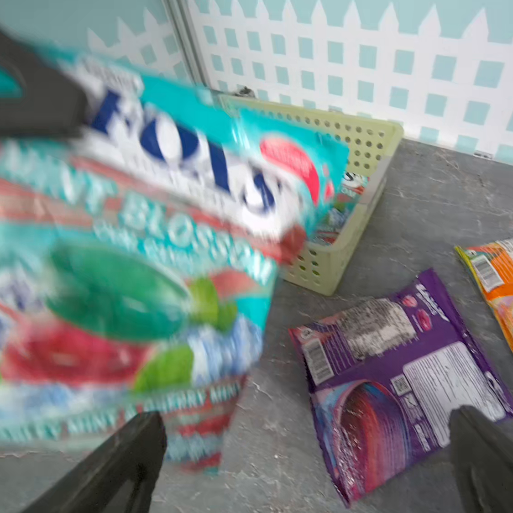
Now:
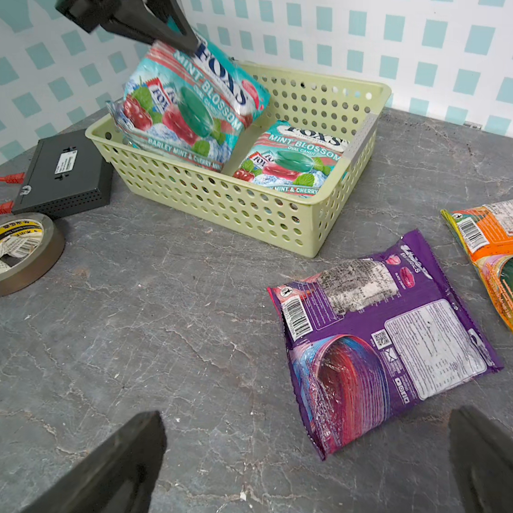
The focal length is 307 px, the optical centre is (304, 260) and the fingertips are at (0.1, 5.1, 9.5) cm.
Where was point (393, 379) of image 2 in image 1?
[413, 426]
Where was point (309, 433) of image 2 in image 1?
[333, 479]
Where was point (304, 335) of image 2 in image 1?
[325, 380]
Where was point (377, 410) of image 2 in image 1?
[398, 457]
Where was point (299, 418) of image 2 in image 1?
[323, 463]
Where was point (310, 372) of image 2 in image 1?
[332, 417]
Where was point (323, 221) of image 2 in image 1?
[341, 261]
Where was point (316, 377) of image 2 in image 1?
[338, 423]
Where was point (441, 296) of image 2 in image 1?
[457, 339]
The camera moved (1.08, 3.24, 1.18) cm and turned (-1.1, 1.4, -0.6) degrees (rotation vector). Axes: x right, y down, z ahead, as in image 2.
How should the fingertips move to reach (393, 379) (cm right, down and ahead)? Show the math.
Match in image 1: (413, 426)
Lens distortion: small, but non-square pixels can throw off triangulation
Estimated depth ≈ 22.6 cm
Right of the camera ≈ 6.5 cm
Down from the camera ≈ 8.2 cm
From the fingertips = (right, down, depth) - fingertips = (6.5, 8.2, 22.6) - (0.1, 5.1, 9.5) = (6.4, 3.1, 13.1) cm
Between the fingers? no
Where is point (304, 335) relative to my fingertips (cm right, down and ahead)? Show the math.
Match in image 1: (325, 380)
Lens distortion: small, but non-square pixels can throw off triangulation
Estimated depth ≈ 24.7 cm
Right of the camera ≈ -0.1 cm
Down from the camera ≈ 5.7 cm
From the fingertips = (right, down, depth) - fingertips = (-0.1, 5.7, 24.7) - (0.1, 5.1, 9.5) = (-0.2, 0.6, 15.2) cm
Between the fingers? no
